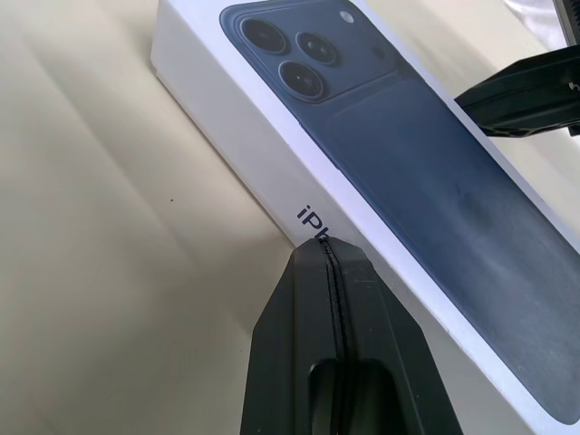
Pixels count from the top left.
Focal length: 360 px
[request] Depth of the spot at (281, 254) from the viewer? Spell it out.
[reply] eleven centimetres
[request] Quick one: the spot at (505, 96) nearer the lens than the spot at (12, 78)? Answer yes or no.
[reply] no
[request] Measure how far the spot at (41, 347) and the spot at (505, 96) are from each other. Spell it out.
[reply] eighteen centimetres
